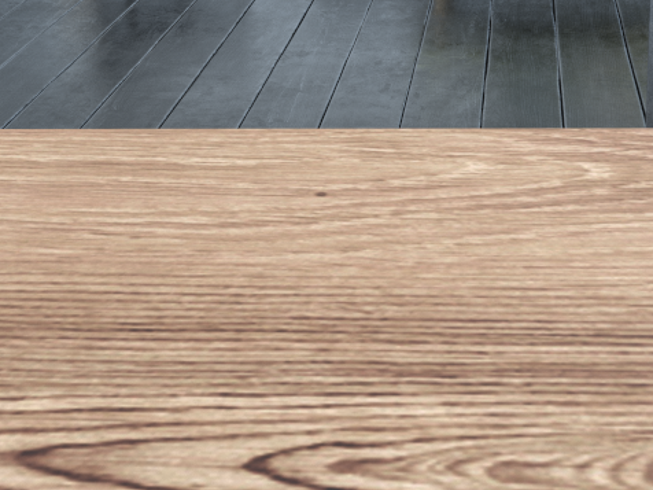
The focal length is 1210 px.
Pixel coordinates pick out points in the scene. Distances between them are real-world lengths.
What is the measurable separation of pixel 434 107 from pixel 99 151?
246 centimetres

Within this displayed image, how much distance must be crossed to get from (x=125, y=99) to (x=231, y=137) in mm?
2647

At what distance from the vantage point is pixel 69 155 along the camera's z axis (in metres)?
0.21

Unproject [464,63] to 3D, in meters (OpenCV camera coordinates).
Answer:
(0.33, -0.43, 2.88)

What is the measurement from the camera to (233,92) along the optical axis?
2796 millimetres

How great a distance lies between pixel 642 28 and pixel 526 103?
0.63m

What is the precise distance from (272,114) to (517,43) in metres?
0.72

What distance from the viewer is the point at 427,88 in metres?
2.74

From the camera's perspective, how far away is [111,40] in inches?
126

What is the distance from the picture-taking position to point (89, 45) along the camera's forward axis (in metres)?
3.19

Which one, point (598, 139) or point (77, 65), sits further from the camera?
point (77, 65)

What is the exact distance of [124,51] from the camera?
3.12 metres

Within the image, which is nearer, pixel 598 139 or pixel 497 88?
pixel 598 139

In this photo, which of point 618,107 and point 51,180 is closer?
point 51,180

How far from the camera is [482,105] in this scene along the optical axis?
265cm

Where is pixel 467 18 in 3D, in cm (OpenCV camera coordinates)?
(38, -61, 320)

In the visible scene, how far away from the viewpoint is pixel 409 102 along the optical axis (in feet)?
8.77

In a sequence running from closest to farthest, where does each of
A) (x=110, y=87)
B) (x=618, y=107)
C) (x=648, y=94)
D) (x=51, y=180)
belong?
1. (x=51, y=180)
2. (x=648, y=94)
3. (x=618, y=107)
4. (x=110, y=87)

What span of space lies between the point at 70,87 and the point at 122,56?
0.23 metres

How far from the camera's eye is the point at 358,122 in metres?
2.58

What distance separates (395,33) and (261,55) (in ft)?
1.20

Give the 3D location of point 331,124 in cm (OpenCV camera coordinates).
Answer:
(1, -26, 258)

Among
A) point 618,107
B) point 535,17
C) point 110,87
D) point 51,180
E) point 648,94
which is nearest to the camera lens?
point 51,180
